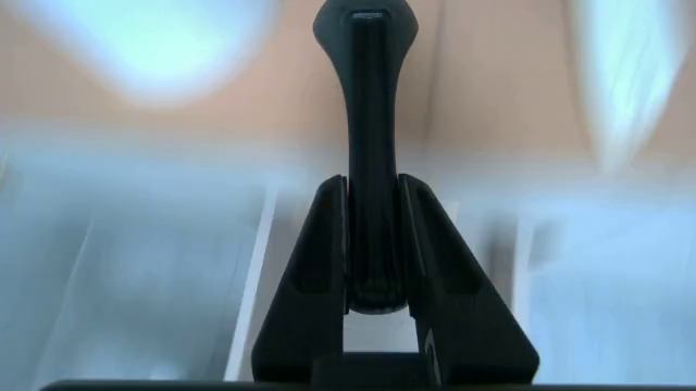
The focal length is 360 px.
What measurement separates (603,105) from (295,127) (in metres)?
0.207

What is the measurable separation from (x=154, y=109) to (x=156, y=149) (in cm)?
3.4

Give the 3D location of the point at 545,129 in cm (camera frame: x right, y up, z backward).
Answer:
(13.2, 4.3, -23.3)

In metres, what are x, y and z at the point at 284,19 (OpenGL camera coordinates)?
(-0.045, 0.129, -0.259)

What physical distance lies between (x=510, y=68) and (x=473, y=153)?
0.075 meters

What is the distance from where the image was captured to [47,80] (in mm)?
324

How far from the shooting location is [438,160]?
0.774 ft

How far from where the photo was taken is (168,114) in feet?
0.923

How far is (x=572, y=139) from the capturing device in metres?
0.228

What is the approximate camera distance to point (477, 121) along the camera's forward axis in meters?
0.242

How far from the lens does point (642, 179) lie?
8.43 inches

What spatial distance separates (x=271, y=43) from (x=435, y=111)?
133 millimetres

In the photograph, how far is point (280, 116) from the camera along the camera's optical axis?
0.869ft

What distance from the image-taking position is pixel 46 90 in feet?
1.047

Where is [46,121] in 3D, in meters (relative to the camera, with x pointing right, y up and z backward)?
(-0.262, 0.064, -0.305)

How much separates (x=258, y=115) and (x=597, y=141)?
23.4 cm

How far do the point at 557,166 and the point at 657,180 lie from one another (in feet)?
0.189

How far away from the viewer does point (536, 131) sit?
233 millimetres
